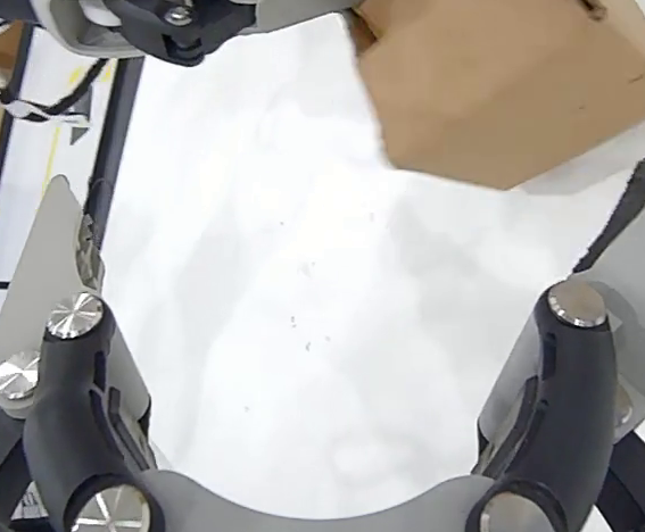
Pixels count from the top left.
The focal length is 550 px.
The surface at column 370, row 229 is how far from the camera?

31.0 centimetres

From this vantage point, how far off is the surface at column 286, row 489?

34.9 centimetres

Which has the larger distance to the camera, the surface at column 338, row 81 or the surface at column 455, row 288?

the surface at column 338, row 81

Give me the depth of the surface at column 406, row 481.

28.1 centimetres

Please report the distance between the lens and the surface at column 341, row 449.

31.7 centimetres

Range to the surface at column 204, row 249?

44.6 centimetres

